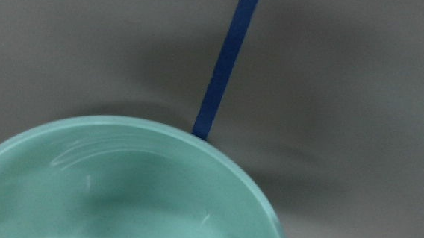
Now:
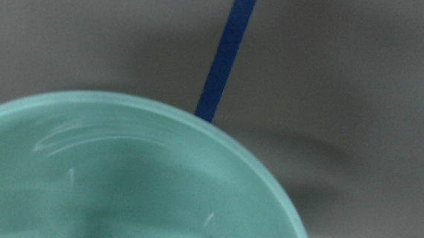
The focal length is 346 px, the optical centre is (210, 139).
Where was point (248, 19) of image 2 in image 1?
[247, 28]
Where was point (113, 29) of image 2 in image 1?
[122, 36]
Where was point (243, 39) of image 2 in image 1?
[243, 46]
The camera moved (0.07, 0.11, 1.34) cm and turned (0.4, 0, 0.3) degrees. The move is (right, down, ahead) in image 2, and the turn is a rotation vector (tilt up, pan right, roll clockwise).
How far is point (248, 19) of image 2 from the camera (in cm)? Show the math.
In image 1: (247, 28)
Lens distortion: small
Without the rotation = (247, 28) rotated by (-0.4, 0, -0.3) degrees = (246, 30)
Shift in y = 30 − 19 = 11 px
Pixels from centre = 30 − 139 = -109 px
Depth = (focal length × move down − pixels from centre × move ahead) / shift = (346 × 0.11 − (-109) × 1.34) / 11 = (38.06 − (-146.06)) / 11 = 184.12 / 11 = 16.7 cm
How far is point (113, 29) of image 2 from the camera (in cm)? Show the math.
In image 1: (122, 36)
Lens distortion: small
Without the rotation = (122, 36) rotated by (-0.4, 0, -0.3) degrees = (122, 39)
Shift in y = 39 − 29 = 10 px
Pixels from centre = 39 − 139 = -100 px
Depth = (focal length × move down − pixels from centre × move ahead) / shift = (346 × 0.11 − (-100) × 1.34) / 10 = (38.06 − (-134)) / 10 = 172.06 / 10 = 17.2 cm
